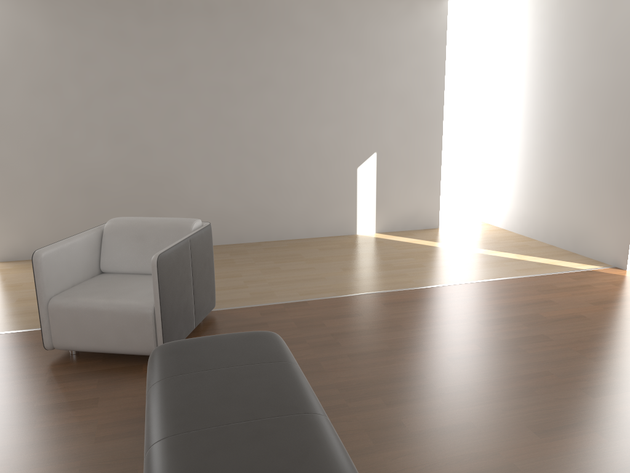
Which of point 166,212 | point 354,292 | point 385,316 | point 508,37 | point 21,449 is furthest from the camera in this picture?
point 508,37

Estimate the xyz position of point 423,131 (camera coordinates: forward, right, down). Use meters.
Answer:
(6.27, 1.25, -1.21)

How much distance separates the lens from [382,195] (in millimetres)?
6301

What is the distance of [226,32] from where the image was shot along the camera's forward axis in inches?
215

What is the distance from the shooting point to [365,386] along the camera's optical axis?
9.40 feet

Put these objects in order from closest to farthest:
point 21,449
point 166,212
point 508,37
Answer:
1. point 21,449
2. point 166,212
3. point 508,37

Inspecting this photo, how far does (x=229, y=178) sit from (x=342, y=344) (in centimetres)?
293

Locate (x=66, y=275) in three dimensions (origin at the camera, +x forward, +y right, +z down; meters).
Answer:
(3.30, -1.51, 0.24)

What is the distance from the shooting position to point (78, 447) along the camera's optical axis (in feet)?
7.79

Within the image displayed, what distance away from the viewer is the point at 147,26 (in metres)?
5.24

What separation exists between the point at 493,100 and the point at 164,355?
5380 mm

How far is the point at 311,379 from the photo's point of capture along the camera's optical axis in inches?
116

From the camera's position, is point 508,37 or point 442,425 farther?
point 508,37

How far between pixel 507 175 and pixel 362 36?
7.57 feet

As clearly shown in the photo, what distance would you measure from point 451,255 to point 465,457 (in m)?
3.28

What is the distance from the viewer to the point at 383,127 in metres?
6.12

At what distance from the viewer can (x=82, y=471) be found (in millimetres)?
2216

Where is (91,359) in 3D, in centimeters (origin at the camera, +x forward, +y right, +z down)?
(322, -132, 72)

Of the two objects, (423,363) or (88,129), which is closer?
(423,363)

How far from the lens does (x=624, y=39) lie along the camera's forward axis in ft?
15.3

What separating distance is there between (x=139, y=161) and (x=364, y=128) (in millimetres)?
2430

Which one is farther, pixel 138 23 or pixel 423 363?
pixel 138 23

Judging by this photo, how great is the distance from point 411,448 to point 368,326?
4.40 ft
